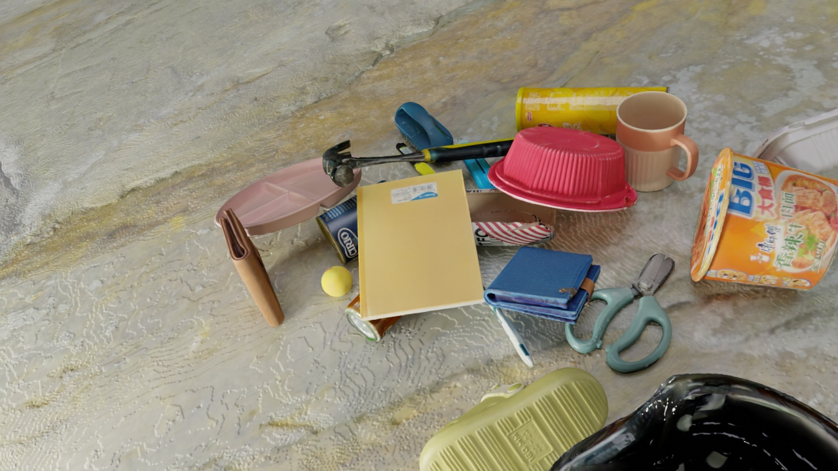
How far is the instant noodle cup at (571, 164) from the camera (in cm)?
76.8
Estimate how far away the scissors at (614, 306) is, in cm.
69.0
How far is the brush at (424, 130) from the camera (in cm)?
94.5
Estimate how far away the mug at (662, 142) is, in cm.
77.8
